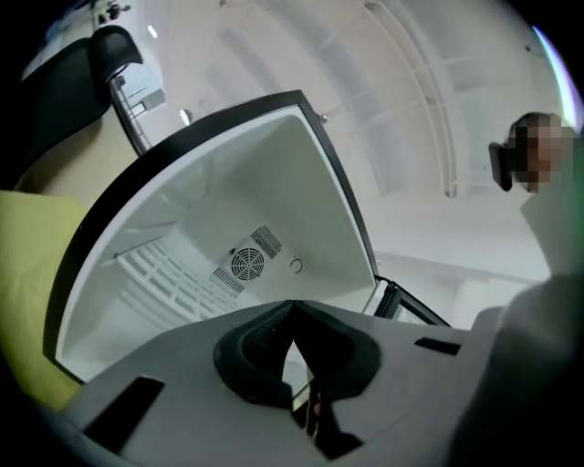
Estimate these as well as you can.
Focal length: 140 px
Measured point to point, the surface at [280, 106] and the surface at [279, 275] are 36.6 cm apart.
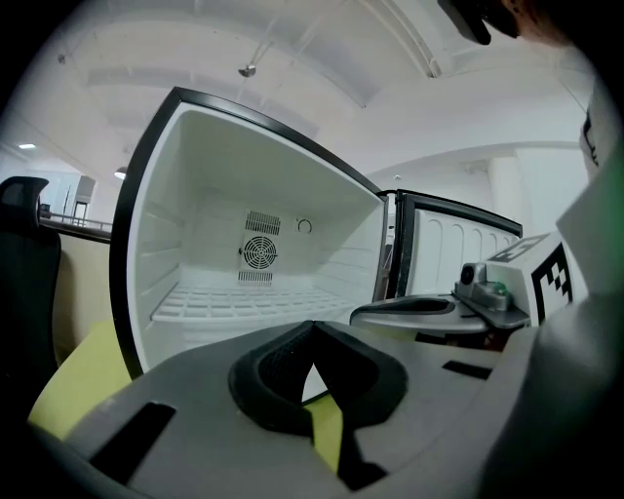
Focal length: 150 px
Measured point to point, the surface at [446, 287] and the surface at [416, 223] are 15.8 cm apart.
